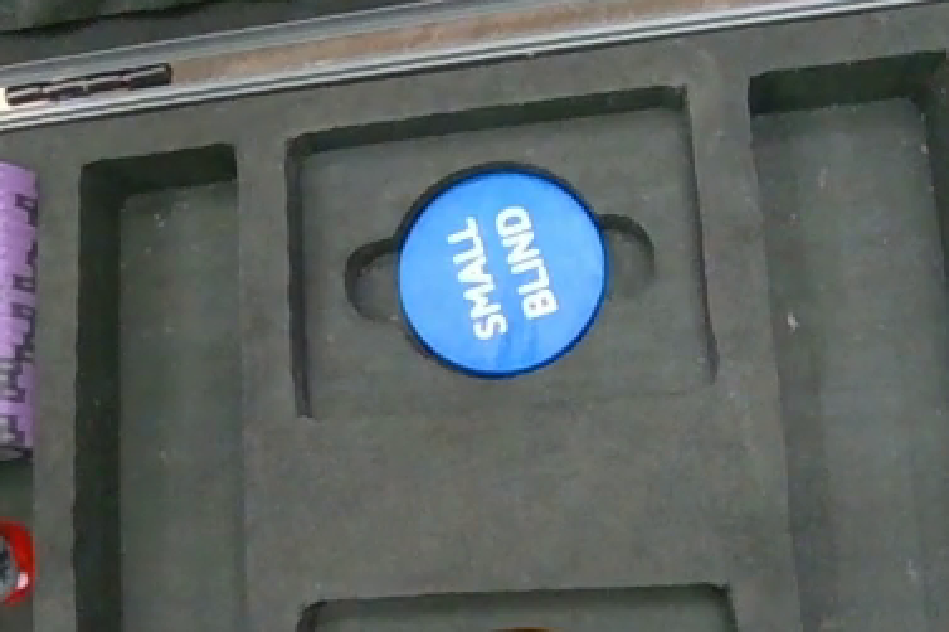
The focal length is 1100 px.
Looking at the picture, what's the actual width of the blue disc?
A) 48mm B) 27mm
A
